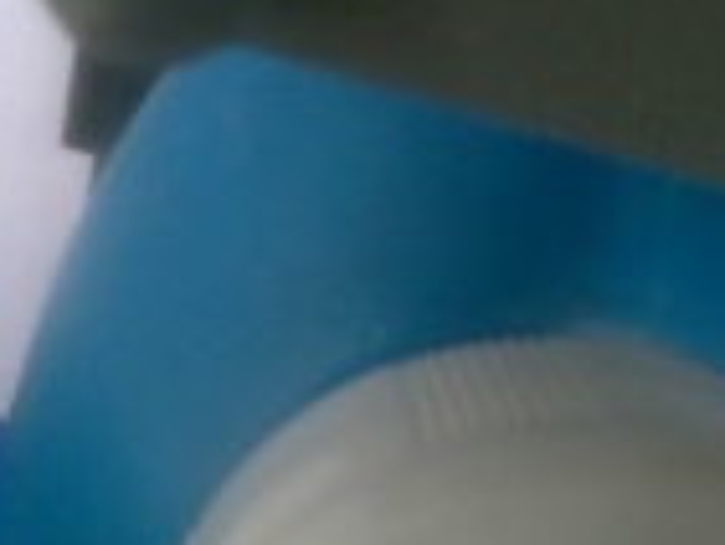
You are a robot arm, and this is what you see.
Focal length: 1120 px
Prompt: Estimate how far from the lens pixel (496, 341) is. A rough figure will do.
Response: 8cm.

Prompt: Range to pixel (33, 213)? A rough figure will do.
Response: 36cm.

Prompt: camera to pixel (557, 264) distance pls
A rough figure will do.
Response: 8cm.

